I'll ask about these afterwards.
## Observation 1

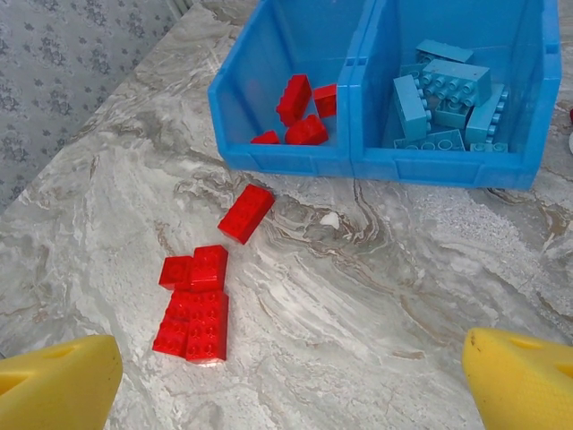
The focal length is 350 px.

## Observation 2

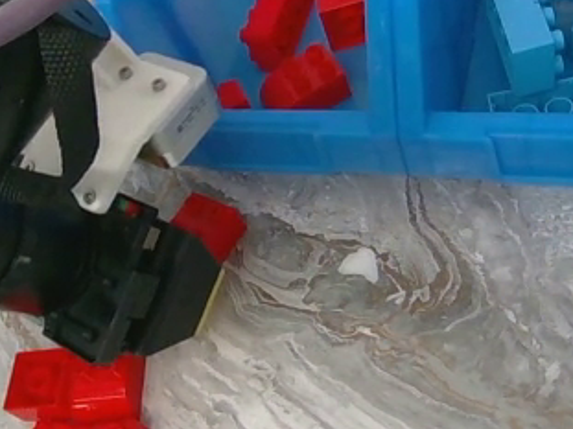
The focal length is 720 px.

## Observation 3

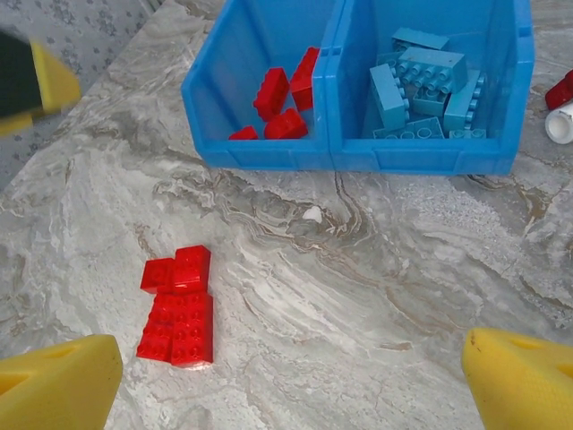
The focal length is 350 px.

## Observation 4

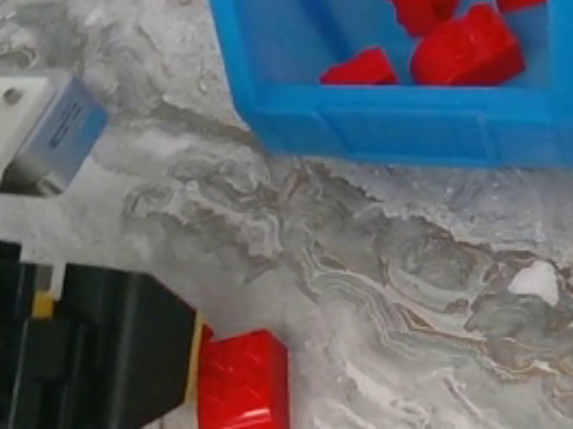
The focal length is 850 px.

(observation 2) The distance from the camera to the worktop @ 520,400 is 0.30 metres.
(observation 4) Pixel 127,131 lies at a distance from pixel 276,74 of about 0.14 metres.
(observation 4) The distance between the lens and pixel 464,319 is 0.34 metres.
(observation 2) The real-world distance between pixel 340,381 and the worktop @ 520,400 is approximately 0.08 metres.
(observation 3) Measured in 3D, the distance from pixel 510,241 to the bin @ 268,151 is 0.23 metres.
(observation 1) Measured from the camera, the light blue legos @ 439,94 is 0.36 metres away.
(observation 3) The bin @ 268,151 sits 0.36 metres from the camera.
